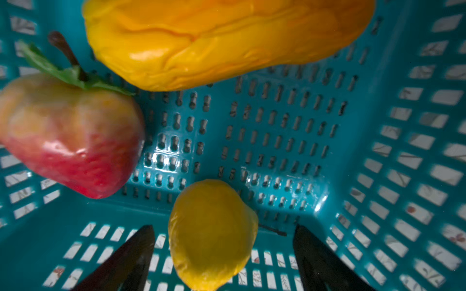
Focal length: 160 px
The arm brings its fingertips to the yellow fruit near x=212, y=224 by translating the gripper 0.5 cm to the left, 1.2 cm up and 0.3 cm back.
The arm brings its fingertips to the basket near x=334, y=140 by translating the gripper 8.0 cm to the right, 3.6 cm up and 4.3 cm forward.
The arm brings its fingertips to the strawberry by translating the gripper 6.1 cm to the left, 6.4 cm up and 0.1 cm forward.
